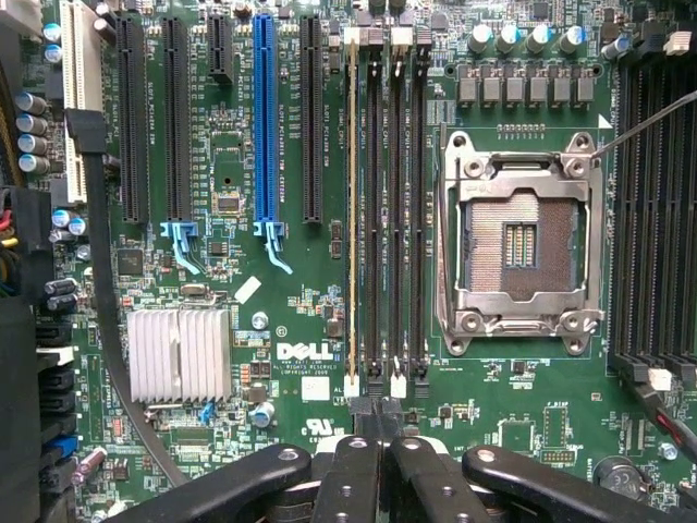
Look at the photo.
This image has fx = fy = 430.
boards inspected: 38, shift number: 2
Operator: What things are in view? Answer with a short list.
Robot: Green motherboard, slots, heatsink, processor socket, cables, black gripper
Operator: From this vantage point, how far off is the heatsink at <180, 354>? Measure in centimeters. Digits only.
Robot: 20
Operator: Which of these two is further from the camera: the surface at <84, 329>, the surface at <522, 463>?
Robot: surface at <84, 329>
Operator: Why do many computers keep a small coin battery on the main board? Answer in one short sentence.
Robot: It keeps the clock running and can preserve firmware settings while the computer is unplugged.
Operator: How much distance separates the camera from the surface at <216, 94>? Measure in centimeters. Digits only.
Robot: 20
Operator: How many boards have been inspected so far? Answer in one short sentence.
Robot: So far, 38 boards have been inspected.
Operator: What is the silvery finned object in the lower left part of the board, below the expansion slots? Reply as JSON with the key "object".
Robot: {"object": "heatsink"}
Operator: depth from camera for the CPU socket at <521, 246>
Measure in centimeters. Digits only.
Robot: 20
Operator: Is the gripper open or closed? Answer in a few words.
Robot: It looks closed.
